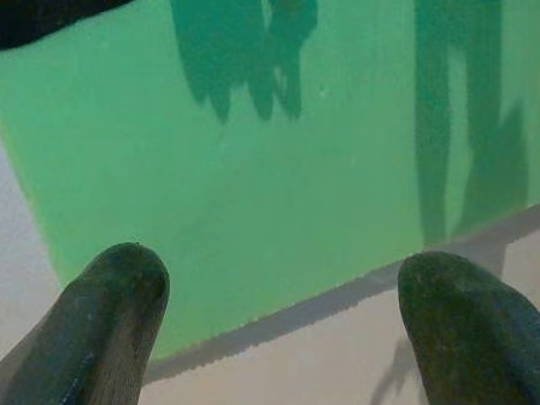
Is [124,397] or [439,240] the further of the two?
[439,240]

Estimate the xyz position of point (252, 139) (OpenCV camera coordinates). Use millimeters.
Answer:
(-8, -28, 217)

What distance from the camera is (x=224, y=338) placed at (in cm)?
26.9

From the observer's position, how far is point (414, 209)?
0.285 meters

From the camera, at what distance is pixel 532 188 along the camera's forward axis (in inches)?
12.96

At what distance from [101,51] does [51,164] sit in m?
0.047

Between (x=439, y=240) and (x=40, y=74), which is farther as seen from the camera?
(x=439, y=240)

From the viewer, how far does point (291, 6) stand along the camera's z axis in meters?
0.199

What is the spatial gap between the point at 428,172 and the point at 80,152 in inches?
7.31

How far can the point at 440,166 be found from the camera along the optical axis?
0.280 meters

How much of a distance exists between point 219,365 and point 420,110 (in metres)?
0.179

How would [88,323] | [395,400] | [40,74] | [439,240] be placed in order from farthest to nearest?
[395,400] > [439,240] > [40,74] > [88,323]

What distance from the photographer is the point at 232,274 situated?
246 mm

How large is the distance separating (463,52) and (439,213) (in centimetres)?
9.4

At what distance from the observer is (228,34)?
19.3 centimetres

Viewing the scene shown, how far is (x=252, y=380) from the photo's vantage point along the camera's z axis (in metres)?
0.303

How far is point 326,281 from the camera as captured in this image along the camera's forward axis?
0.281m

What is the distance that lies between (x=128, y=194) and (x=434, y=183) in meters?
0.173

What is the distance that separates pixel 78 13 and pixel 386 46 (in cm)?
13.4

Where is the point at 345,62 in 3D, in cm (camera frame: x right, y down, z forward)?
(3.3, -6.2, 22.3)

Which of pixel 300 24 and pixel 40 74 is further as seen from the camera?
pixel 300 24

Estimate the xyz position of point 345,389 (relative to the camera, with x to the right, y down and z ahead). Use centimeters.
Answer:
(5.5, 13.9, 35.7)

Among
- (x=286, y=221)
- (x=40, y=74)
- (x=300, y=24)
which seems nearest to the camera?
(x=40, y=74)
